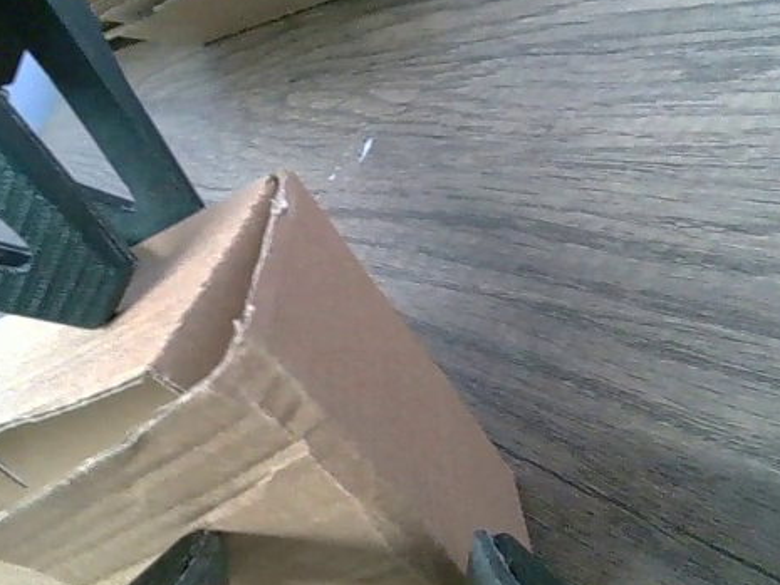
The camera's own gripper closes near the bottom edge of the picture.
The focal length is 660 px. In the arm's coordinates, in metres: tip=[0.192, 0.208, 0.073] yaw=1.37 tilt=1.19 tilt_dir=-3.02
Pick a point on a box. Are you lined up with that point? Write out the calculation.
Box: pixel (339, 354)
Going straight down, the gripper lands at: (346, 573)
Offset right in the image ~ 0.011 m
Offset up in the image ~ 0.026 m
Image right, in the arm's axes = (cos(yaw), sin(yaw)) = (cos(1.37), sin(1.37)) = (0.199, 0.980)
Image up, in the arm's axes = (-sin(yaw), cos(yaw)) = (-0.980, 0.199)
Move = offset right * image right + offset up * image up = 0.011 * (0.199, 0.980) + 0.026 * (-0.980, 0.199) = (-0.023, 0.016) m
Goal = tip + move = (0.192, 0.208) + (-0.023, 0.016) = (0.169, 0.224) m
Length of the move = sqrt((-0.023)**2 + 0.016**2) = 0.028 m
Lined up (within 0.02 m)? 0.028 >= 0.02, so no
